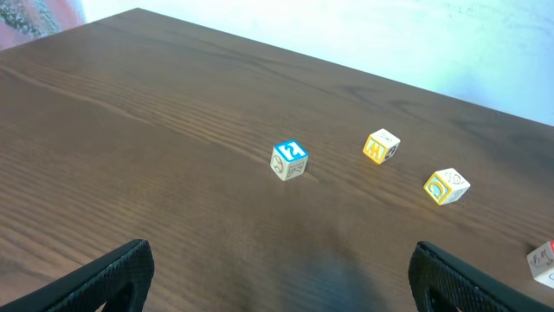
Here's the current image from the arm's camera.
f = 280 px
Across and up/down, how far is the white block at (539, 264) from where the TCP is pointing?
25.7 centimetres right, 14.4 centimetres down
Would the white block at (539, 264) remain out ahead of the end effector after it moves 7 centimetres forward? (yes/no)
Yes
